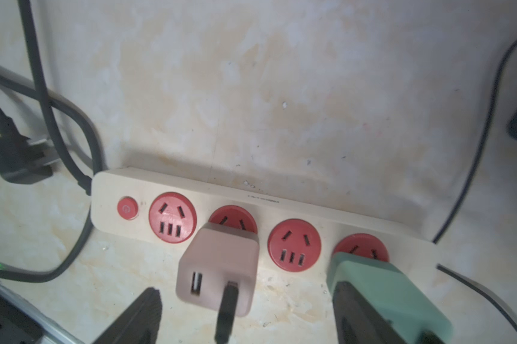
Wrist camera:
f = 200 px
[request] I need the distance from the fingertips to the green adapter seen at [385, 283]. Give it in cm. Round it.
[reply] 8 centimeters
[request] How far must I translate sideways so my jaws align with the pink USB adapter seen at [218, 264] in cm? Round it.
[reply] Left 1 centimeter
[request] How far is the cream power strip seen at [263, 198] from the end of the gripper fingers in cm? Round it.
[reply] 7 centimeters
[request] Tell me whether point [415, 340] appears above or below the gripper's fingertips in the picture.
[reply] Below
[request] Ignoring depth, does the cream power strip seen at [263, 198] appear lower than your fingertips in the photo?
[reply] No
